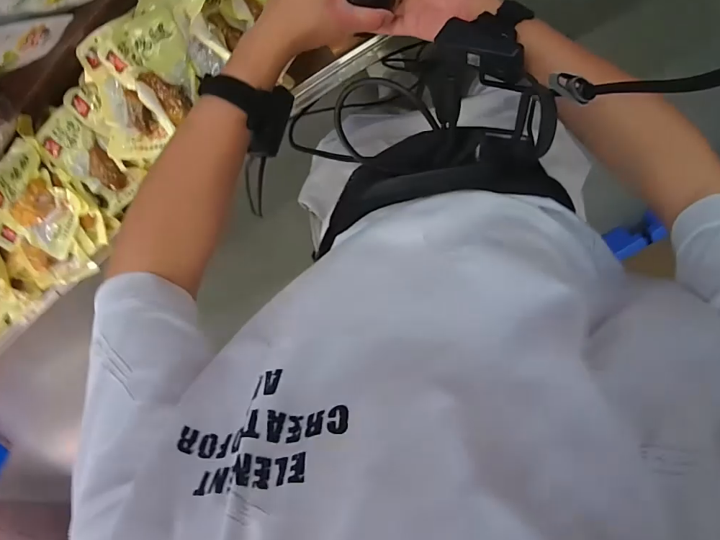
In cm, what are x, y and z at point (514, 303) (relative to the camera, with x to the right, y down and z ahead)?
(9.0, 2.0, 24.6)

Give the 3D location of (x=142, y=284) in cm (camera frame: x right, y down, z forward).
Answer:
(-14.7, 1.1, 27.4)

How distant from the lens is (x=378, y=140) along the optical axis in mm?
553

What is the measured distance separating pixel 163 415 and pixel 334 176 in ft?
1.225

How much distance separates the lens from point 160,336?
0.849ft

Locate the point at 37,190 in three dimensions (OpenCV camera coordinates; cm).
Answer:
(-54.7, -13.1, 60.1)

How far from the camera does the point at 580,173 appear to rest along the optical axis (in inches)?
19.25

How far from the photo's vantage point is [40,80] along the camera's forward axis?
47.7 centimetres

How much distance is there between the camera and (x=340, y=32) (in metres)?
0.354

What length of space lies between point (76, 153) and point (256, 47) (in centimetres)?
46.4

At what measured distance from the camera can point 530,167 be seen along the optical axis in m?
0.342

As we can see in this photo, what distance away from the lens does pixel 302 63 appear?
59.0 cm

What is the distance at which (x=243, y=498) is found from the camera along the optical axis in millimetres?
176

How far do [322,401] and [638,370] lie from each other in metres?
0.159

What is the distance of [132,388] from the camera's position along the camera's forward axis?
0.230 m

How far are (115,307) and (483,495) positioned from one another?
0.803 feet
